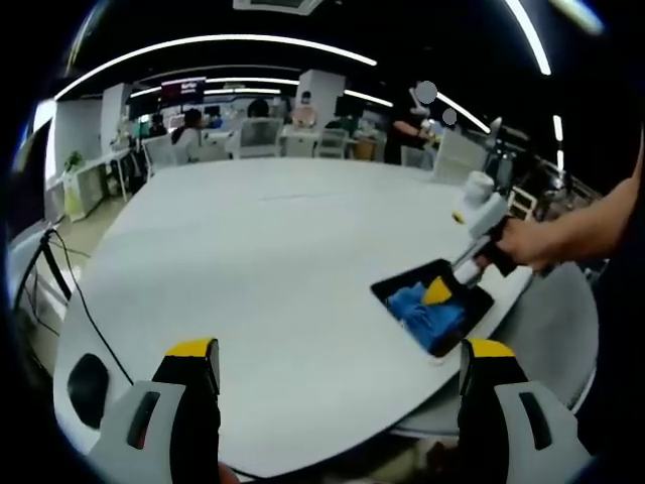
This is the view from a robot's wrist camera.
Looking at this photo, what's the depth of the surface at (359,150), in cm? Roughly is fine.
373
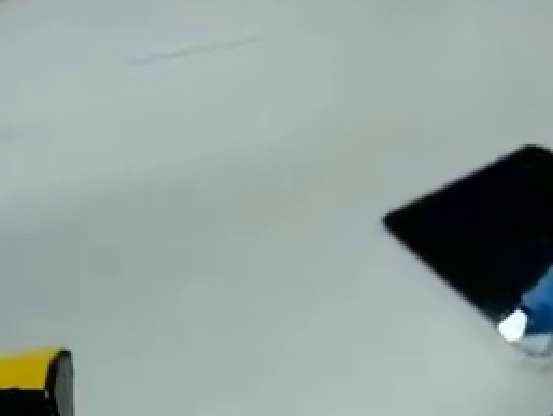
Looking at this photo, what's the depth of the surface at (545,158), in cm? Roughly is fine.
41
